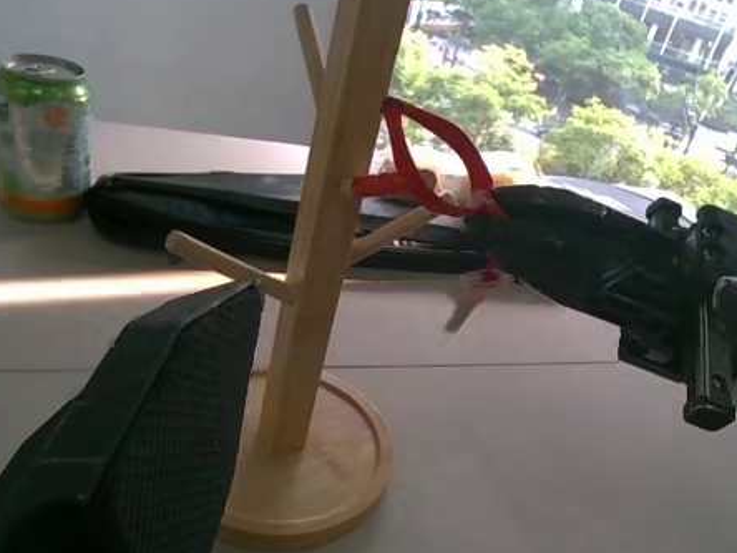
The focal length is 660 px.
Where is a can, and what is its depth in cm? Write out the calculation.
Pixel: (40, 137)
Endpoints: (39, 55), (43, 219)
Apparent size = sqrt((43 - 39)^2 + (219 - 55)^2) = 164 px
Physical size: about 11.6 cm
Depth = focal length * physical size / apparent size = 660 * 11.6 / 164 = 46.7 cm
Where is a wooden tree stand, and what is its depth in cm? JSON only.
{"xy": [337, 186], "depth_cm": 24.2}
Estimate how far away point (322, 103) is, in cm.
23.7
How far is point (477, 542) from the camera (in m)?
0.303
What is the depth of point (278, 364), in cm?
29.5
